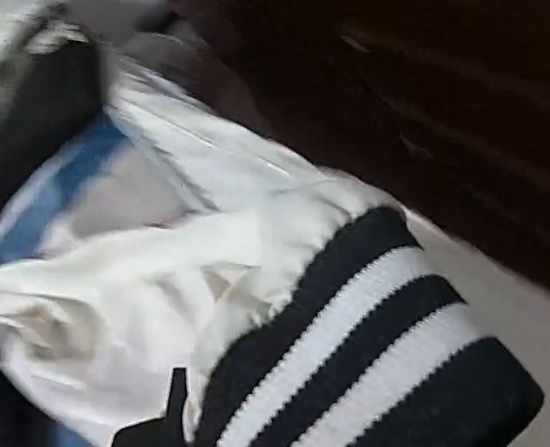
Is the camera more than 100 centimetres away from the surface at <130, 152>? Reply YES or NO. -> NO
